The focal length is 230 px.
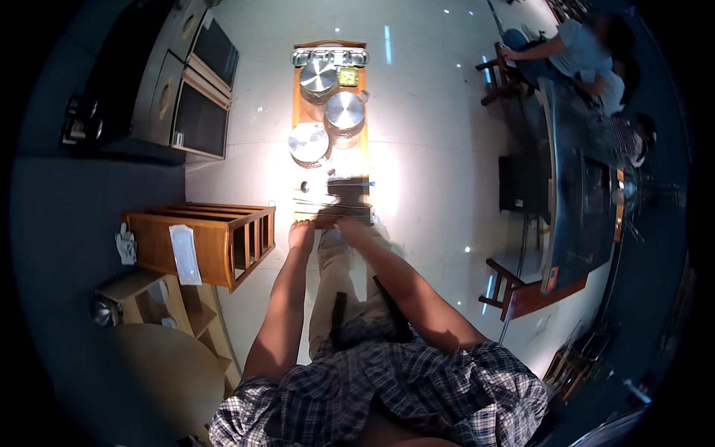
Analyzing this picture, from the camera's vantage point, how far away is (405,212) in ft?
4.65

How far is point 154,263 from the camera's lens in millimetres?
670

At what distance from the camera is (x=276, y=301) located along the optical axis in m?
0.38

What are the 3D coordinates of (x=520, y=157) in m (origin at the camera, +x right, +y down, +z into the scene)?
(1.271, -0.449, 1.400)

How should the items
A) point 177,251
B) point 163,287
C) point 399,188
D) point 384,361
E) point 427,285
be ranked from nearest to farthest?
point 384,361
point 427,285
point 177,251
point 163,287
point 399,188

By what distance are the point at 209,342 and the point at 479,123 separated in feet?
8.59

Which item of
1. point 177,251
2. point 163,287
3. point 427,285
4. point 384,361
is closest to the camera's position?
point 384,361

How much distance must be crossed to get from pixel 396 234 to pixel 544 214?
1.43 m

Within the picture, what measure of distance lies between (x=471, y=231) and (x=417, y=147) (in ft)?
2.28

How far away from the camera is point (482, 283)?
1.59 metres

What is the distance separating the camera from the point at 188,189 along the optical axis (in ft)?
4.05

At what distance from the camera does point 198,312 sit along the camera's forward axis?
4.177ft

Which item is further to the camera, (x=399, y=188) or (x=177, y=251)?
(x=399, y=188)

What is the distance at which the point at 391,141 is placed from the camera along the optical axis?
134.6cm

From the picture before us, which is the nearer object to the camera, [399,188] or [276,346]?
[276,346]

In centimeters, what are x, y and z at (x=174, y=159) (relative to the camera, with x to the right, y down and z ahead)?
(-114.6, -35.2, 106.7)

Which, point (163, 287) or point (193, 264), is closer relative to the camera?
point (193, 264)

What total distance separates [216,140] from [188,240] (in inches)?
29.44

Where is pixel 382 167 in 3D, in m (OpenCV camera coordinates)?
(0.155, -0.291, 1.352)

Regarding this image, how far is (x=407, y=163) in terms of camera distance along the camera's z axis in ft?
4.47

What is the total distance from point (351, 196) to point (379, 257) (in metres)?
0.30

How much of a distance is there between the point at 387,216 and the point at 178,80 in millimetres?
1379

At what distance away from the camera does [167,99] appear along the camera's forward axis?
60.1 centimetres
